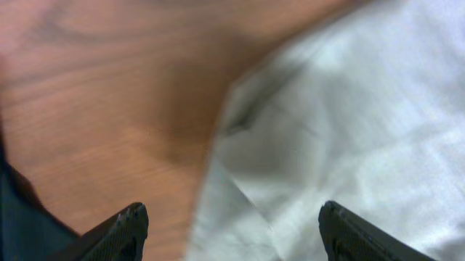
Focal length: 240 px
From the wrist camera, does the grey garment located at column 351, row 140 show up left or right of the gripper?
I'd say right.
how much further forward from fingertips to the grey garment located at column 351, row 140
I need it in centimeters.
7.6 centimeters ahead.
